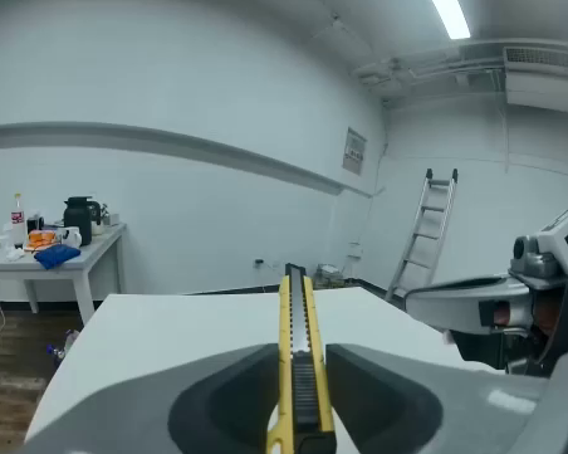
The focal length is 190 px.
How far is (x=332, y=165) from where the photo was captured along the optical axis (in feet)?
6.987

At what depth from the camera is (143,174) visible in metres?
1.308

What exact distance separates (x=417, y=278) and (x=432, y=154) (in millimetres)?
1627

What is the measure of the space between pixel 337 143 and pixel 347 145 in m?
0.173

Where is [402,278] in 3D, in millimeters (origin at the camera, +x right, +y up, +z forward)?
(1553, -654, 2144)

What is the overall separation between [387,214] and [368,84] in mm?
1829

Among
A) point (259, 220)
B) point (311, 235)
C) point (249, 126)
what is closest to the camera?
point (249, 126)

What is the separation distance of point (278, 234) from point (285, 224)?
0.139m

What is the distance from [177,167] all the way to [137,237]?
64.2cm

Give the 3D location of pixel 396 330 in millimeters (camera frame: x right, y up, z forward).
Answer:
(286, -259, 391)

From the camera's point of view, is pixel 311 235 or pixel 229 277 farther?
pixel 311 235

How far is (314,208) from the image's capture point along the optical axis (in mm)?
2231

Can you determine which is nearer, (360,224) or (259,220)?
(259,220)

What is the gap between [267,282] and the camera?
6.786ft

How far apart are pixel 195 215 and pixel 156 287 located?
28.59 inches

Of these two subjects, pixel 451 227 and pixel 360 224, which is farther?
pixel 360 224

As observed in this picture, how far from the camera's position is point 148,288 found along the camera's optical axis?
1.433m

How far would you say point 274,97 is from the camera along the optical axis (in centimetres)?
166.0

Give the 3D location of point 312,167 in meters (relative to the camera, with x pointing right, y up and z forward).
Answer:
(0.297, 0.639, 1.998)

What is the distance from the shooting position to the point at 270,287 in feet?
6.862

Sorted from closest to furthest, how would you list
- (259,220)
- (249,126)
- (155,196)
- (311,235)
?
(155,196)
(249,126)
(259,220)
(311,235)

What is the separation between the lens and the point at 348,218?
2.490 m

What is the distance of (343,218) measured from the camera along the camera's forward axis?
245.5 centimetres
